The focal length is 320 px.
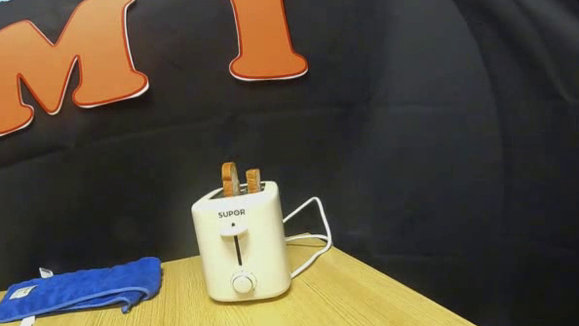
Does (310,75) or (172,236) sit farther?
(310,75)

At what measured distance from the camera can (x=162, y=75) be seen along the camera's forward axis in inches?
22.10

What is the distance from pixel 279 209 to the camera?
1.367 ft

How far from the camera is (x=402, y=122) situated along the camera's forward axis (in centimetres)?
65.2

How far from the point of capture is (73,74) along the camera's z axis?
19.56 inches

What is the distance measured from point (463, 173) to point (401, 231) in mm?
208

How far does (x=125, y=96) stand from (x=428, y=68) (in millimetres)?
622

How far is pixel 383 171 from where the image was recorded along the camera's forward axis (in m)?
0.68

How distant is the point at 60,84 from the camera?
489 millimetres

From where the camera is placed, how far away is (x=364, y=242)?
704 millimetres

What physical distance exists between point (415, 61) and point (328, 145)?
307 millimetres

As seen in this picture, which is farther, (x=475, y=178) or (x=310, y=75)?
(x=310, y=75)

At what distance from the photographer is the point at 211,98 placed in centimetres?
59.9

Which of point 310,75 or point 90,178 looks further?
point 310,75

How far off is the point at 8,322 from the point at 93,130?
0.46m

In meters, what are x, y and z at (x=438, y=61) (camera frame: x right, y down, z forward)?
(0.329, -0.267, 0.592)

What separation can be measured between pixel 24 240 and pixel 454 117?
966 millimetres

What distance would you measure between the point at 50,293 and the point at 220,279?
336 mm

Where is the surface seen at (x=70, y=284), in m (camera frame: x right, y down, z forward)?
(-0.395, 0.233, 0.422)

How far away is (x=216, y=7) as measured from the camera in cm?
57.7

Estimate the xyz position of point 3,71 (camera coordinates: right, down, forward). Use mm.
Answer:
(-562, -285, 432)
